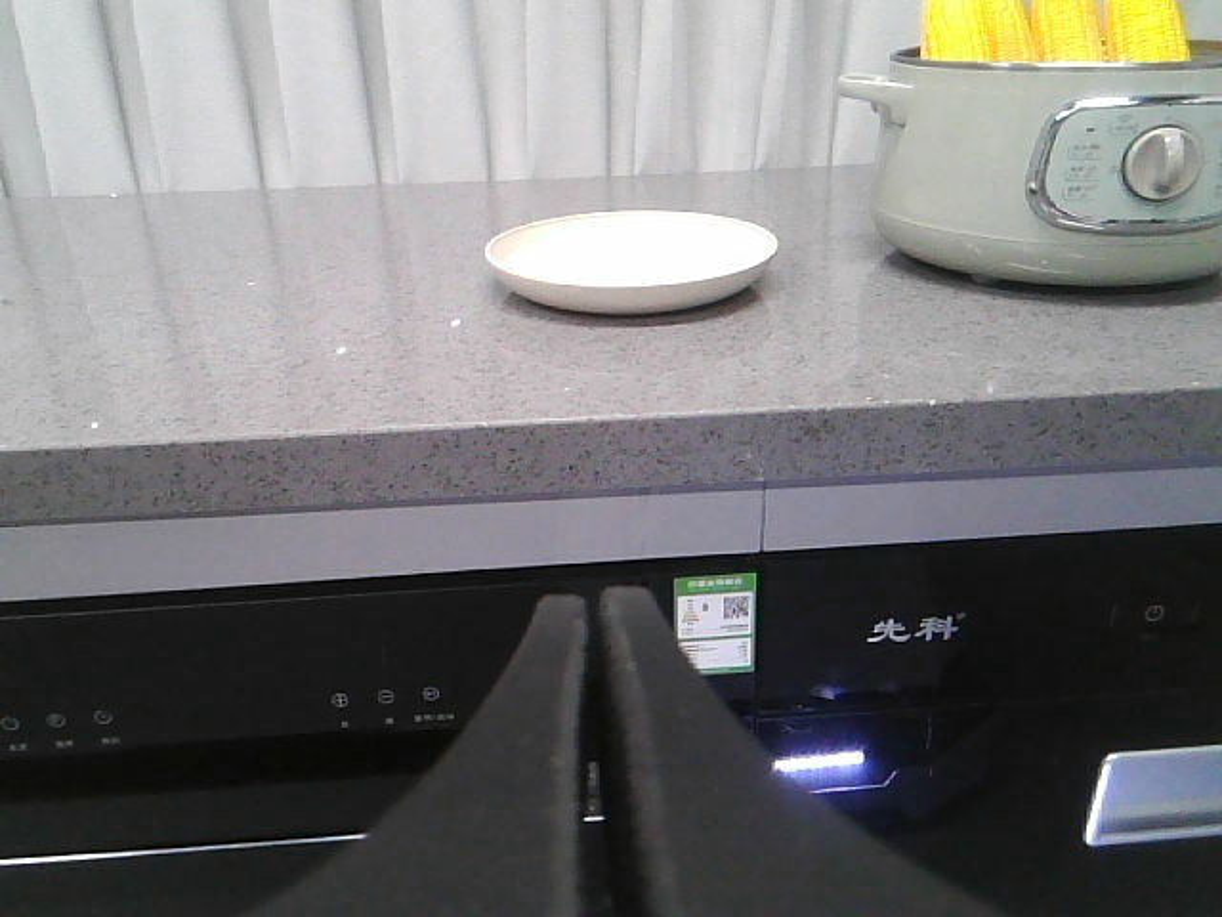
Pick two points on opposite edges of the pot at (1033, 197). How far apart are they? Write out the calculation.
True size ≈ 12.5 cm
Edges: (1030, 64), (1035, 282)
Size in the image = √((1035 − 1030)² + (282 − 64)²) = 218 px
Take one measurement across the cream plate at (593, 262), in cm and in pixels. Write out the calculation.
True size ≈ 18.5 cm
Edges: (489, 262), (766, 262)
Size in the image = 766 − 489 = 277 px
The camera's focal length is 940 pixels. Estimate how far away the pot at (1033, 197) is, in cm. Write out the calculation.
Depth = focal length × true size ÷ size in the image = 940 × 12.5 ÷ 218 = 53.9 cm
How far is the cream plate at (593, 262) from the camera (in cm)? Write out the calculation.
Depth = focal length × true size ÷ size in the image = 940 × 18.5 ÷ 277 = 62.8 cm
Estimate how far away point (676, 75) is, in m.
0.990
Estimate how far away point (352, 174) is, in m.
1.029
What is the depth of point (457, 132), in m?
1.015
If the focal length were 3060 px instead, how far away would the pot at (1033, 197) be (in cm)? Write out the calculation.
Depth = focal length × true size ÷ size in the image = 3060 × 12.5 ÷ 218 = 175.5 cm
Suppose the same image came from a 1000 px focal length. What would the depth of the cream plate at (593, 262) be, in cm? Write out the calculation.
Depth = focal length × true size ÷ size in the image = 1000 × 18.5 ÷ 277 = 66.8 cm
